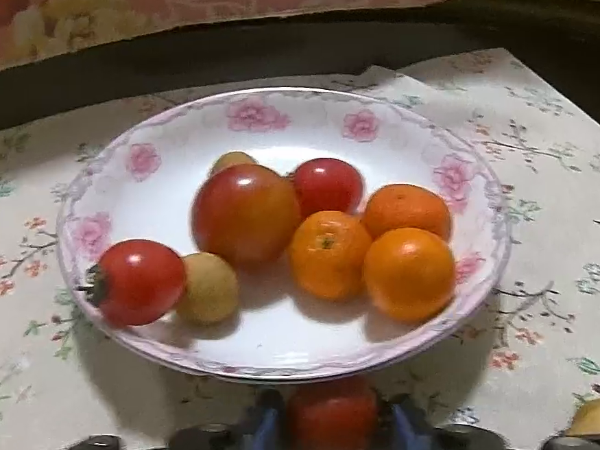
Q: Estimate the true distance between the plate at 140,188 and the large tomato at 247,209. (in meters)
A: Roughly 0.075 m.
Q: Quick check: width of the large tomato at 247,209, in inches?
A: Roughly 1.5 in.
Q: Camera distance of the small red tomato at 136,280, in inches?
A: Roughly 5.6 in.
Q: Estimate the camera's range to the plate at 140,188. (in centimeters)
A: Roughly 22.0 cm.
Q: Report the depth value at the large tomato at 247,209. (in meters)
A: Roughly 0.177 m.
